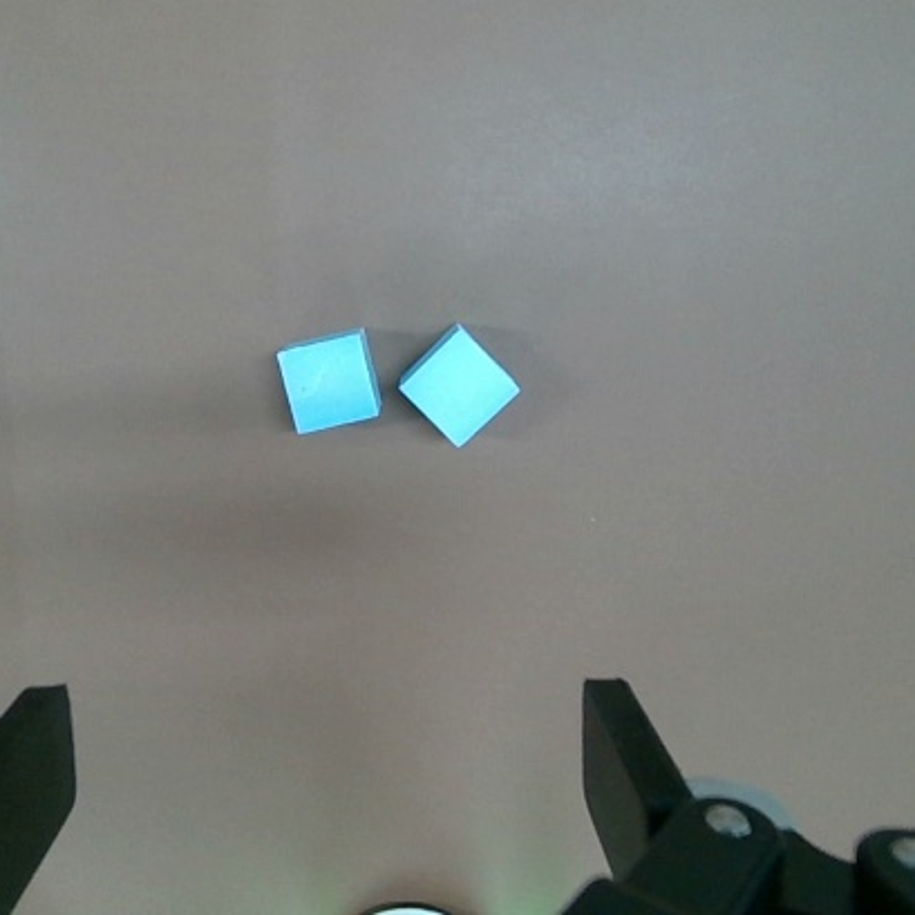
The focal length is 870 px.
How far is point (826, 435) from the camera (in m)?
0.649
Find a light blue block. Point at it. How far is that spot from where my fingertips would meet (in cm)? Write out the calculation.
Where the fingertips would meet: pixel (328, 696), depth: about 16.4 cm
Light blue block: pixel (457, 383), depth: about 60.7 cm
Forward = object depth - fingertip depth = 60.7 - 16.4 = 44.3 cm
Right of the fingertips: about 6.1 cm
Down from the fingertips: about -5.8 cm
Distance = sqrt(forward^2 + right^2 + down^2) = sqrt(44.3^2 + 6.1^2 + (-5.8)^2) = 45.1 cm
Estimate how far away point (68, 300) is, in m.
0.668
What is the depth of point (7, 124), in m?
0.649
